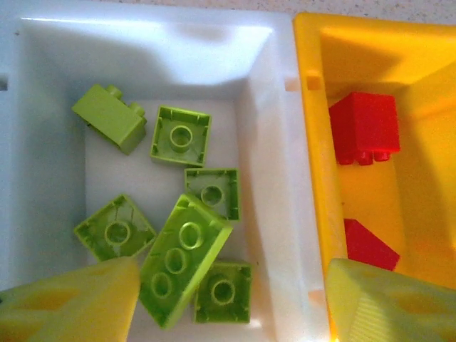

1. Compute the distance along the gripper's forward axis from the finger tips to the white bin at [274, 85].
5.7cm
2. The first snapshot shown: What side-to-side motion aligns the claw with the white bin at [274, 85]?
right: 1.8cm
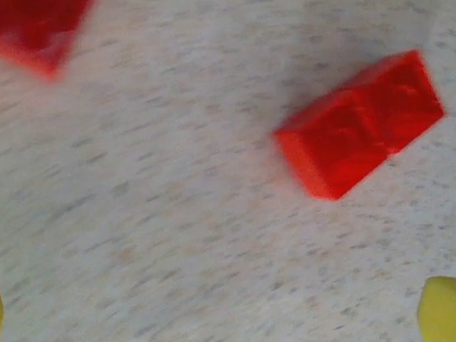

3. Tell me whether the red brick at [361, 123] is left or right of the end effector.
right
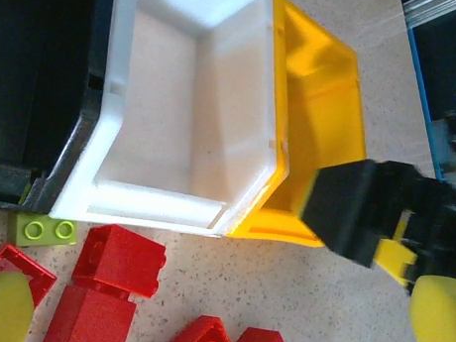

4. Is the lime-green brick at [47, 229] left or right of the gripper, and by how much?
left: 9.2cm
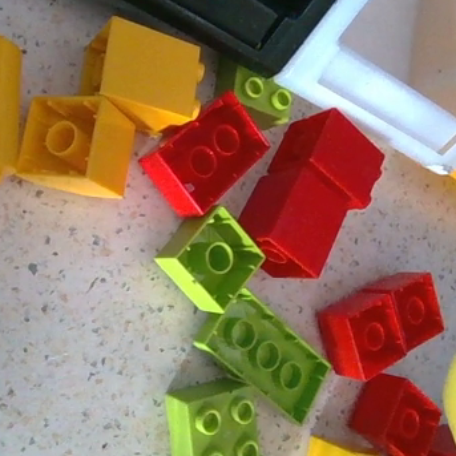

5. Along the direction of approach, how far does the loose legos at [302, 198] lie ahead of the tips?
13.0cm
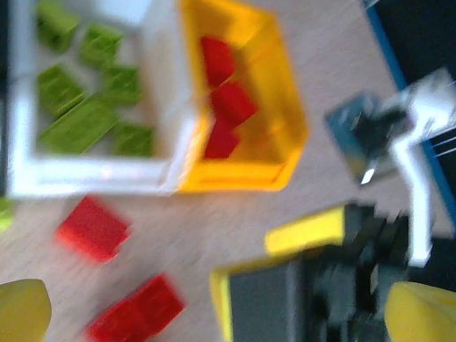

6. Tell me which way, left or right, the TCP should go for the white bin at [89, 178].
left
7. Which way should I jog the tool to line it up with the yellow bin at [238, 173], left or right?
right
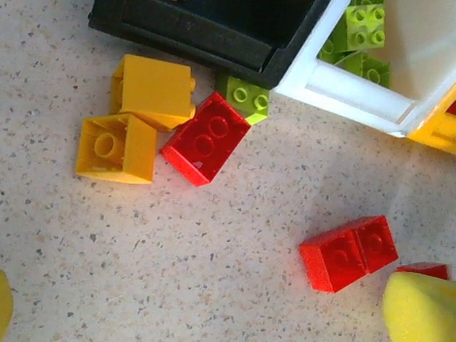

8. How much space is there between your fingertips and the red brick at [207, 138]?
13.6cm
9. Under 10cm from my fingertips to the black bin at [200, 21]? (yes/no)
no
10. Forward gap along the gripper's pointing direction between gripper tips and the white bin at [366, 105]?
18.1cm
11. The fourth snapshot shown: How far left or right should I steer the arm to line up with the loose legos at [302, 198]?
right: 4.8cm
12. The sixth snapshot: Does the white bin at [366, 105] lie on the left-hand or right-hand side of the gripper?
right
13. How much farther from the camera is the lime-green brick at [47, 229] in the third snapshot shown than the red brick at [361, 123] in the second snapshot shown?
4.0cm
